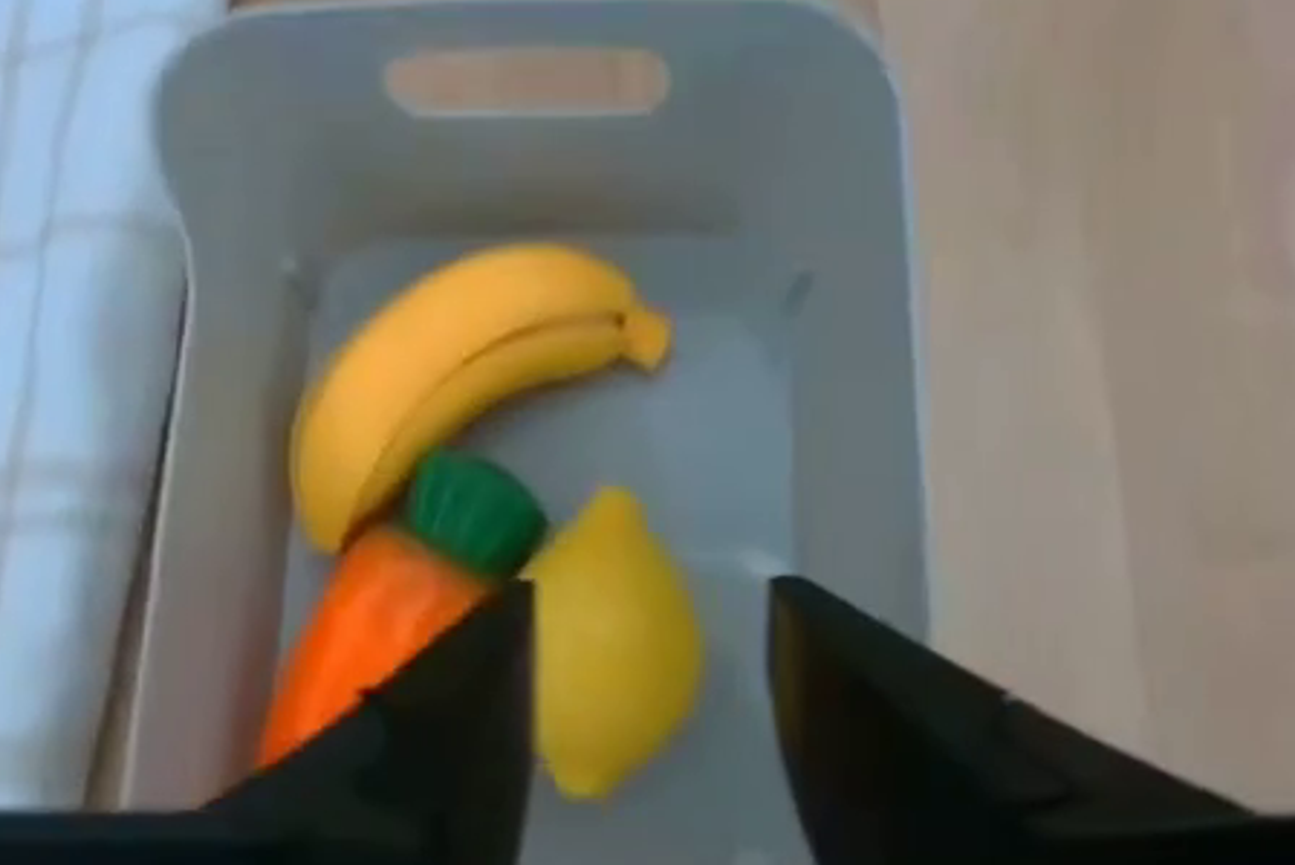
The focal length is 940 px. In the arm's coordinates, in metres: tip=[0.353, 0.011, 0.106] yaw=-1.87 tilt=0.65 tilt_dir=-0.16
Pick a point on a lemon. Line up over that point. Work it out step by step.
Lemon: pixel (614, 640)
Where the gripper would land: (656, 660)
Gap right in the picture ≈ -0.008 m
Gap up in the picture ≈ 0.004 m
Picture right, in the arm's axes = (cos(yaw), sin(yaw)) = (cos(-1.87), sin(-1.87)) = (-0.295, -0.956)
Picture up, in the arm's axes = (-sin(yaw), cos(yaw)) = (0.956, -0.295)
Move = gap right * picture right + gap up * picture up = -0.008 * (-0.295, -0.956) + 0.004 * (0.956, -0.295) = (0.006, 0.006) m
Goal = tip + move = (0.353, 0.011) + (0.006, 0.006) = (0.359, 0.017) m
Distance to move = sqrt(0.006^2 + 0.006^2) = 0.008 m
Already lined up (within 0.02 m)? 0.008 < 0.02, so yes
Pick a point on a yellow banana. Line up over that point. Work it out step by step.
Yellow banana: pixel (455, 365)
Where the gripper would land: (656, 660)
Gap right in the picture ≈ -0.042 m
Gap up in the picture ≈ 0.064 m
Picture right, in the arm's axes = (cos(yaw), sin(yaw)) = (cos(-1.87), sin(-1.87)) = (-0.295, -0.956)
Picture up, in the arm's axes = (-sin(yaw), cos(yaw)) = (0.956, -0.295)
Move = gap right * picture right + gap up * picture up = -0.042 * (-0.295, -0.956) + 0.064 * (0.956, -0.295) = (0.074, 0.021) m
Goal = tip + move = (0.353, 0.011) + (0.074, 0.021) = (0.427, 0.032) m
Distance to move = sqrt(0.074^2 + 0.021^2) = 0.077 m
Already lined up (within 0.02 m)? 0.077 >= 0.02, so no
